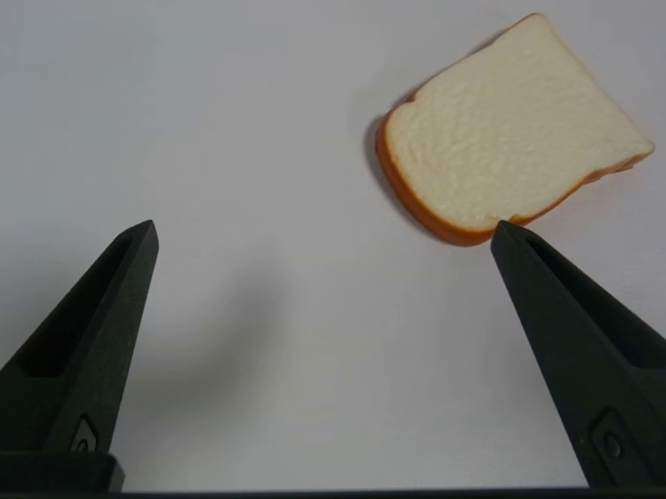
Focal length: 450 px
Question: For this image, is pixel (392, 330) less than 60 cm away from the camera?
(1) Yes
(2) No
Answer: 1

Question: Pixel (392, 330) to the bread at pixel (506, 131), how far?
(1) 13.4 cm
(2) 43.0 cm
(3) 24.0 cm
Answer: 1

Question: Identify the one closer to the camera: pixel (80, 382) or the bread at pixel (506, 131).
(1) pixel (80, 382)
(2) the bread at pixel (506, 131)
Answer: 1

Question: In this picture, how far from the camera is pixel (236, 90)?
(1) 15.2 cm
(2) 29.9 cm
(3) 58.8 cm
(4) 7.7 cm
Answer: 2

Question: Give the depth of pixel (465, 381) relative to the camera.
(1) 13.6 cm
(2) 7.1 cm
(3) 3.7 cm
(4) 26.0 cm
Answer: 4

